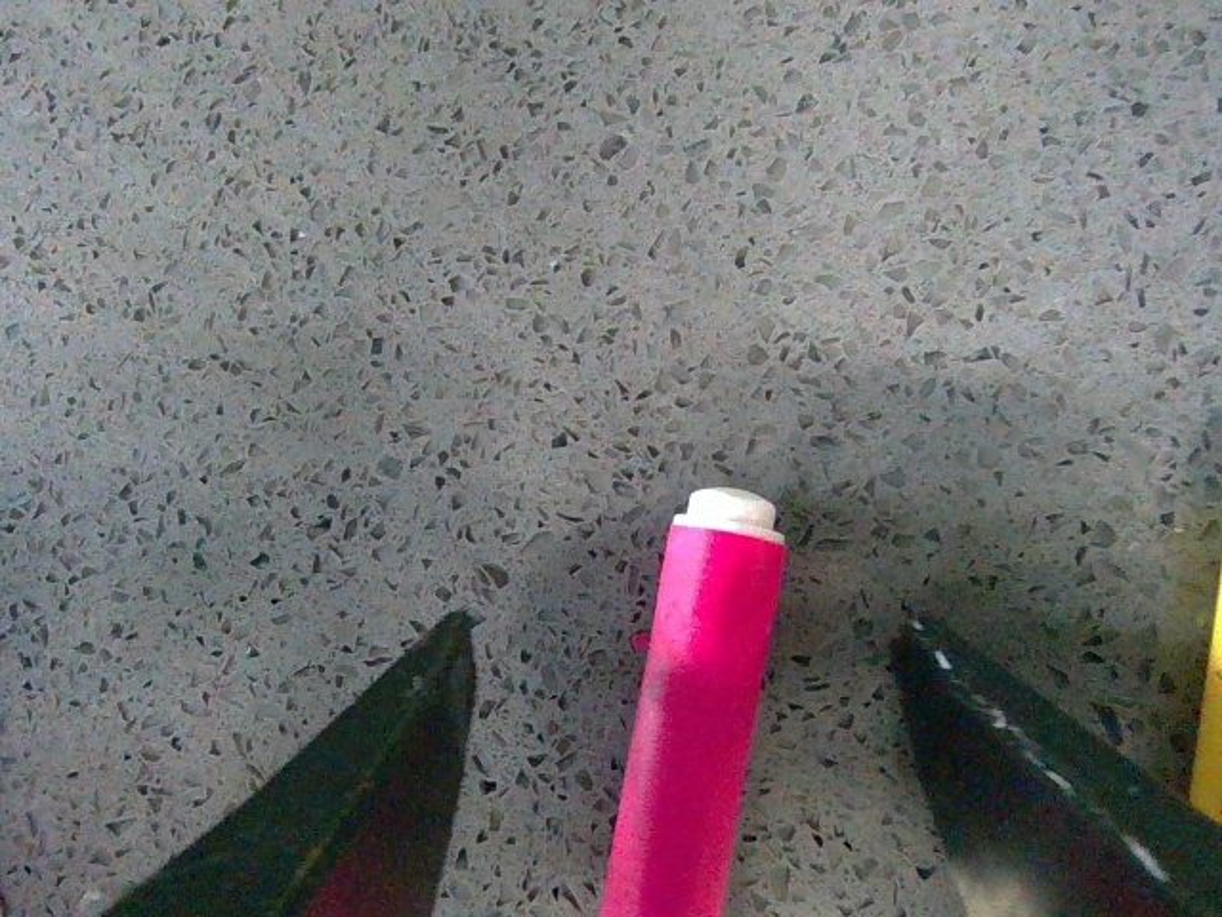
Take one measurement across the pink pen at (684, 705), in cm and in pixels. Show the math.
Physical span ~ 1.4 cm
Opposite edges: (640, 697), (755, 718)
Span in pixels = sqrt((755 - 640)**2 + (718 - 697)**2) = 117 px
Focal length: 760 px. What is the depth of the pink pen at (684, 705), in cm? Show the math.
Distance = focal length * physical span / span in pixels = 760 * 1.4 / 117 = 9.1 cm
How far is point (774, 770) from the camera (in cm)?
10.3
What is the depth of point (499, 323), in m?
0.118
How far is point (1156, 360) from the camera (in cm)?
10.4
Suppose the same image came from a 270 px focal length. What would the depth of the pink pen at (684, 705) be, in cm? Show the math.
Distance = focal length * physical span / span in pixels = 270 * 1.4 / 117 = 3.2 cm
